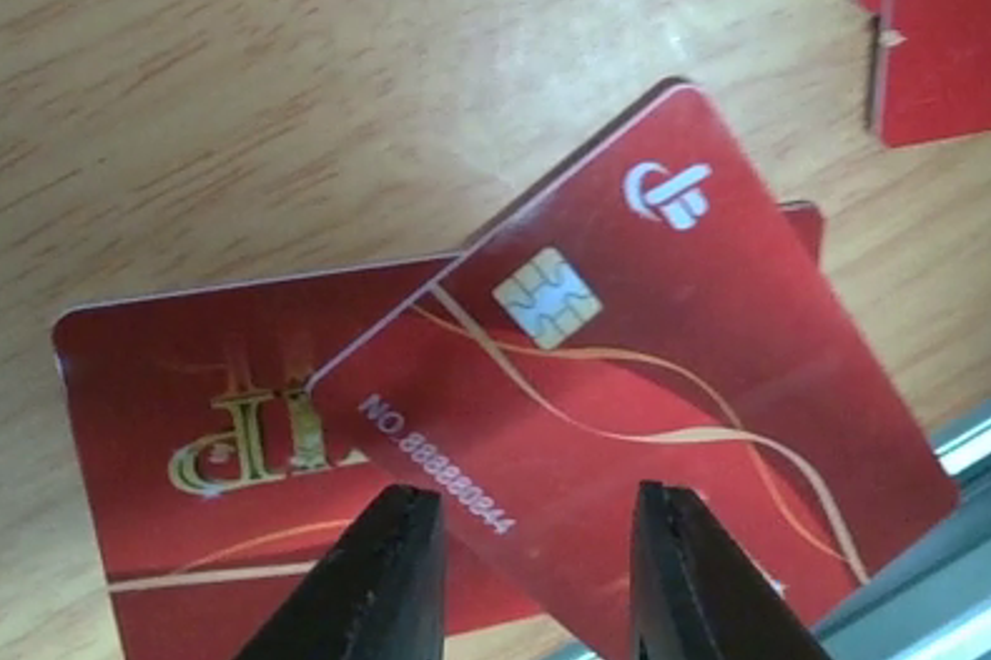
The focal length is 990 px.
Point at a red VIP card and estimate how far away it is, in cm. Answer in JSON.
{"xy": [635, 330], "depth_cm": 11.4}
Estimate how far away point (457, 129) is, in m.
0.10
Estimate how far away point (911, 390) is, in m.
0.13
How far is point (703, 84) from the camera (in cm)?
10.5
